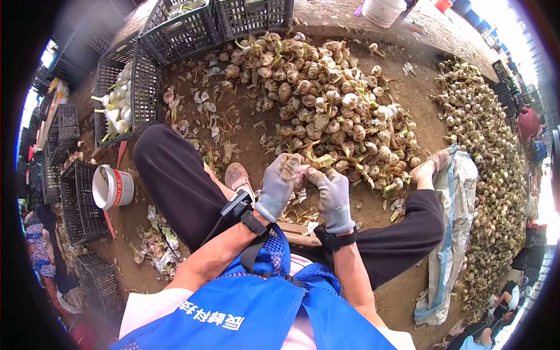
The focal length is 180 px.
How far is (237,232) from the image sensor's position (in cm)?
30.5

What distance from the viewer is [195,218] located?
299 millimetres

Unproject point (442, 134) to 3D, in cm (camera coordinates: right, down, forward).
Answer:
(84.9, -21.4, 74.2)

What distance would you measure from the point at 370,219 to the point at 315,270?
18.29 inches

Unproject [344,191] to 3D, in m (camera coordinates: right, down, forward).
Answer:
(0.097, 0.036, 0.327)

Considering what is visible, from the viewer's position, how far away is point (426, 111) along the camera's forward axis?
747 millimetres

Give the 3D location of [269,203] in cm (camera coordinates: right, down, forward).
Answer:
(-4.2, 5.6, 32.0)

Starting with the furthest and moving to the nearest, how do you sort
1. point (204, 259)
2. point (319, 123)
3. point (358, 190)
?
point (358, 190) → point (319, 123) → point (204, 259)

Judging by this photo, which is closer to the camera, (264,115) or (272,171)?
(272,171)

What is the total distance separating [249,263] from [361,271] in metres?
0.212

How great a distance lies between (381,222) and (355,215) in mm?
134

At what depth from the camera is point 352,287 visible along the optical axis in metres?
0.288

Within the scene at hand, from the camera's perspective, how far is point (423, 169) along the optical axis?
24.22 inches

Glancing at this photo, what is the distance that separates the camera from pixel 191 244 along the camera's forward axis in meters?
0.307

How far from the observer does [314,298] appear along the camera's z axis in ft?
0.596

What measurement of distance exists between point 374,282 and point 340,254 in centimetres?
13.8

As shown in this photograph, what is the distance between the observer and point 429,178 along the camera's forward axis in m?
0.570

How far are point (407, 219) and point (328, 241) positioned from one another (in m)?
0.240

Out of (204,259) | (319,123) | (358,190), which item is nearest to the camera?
(204,259)

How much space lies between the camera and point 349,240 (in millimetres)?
312

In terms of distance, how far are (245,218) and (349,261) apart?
0.213m
